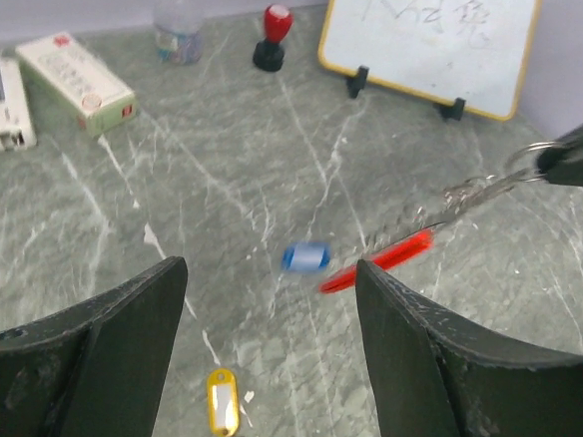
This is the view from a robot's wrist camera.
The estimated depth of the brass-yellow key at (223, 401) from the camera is 29.3 centimeters.
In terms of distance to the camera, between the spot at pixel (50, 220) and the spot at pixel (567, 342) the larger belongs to the spot at pixel (567, 342).
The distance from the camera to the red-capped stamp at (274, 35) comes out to 48.5 centimeters.
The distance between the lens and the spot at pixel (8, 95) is 36.0 centimeters.
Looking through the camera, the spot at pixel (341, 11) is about 52.2 centimeters away.
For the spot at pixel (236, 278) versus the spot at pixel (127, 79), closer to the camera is the spot at pixel (236, 278).
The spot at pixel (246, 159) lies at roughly 43.2 centimeters from the camera.
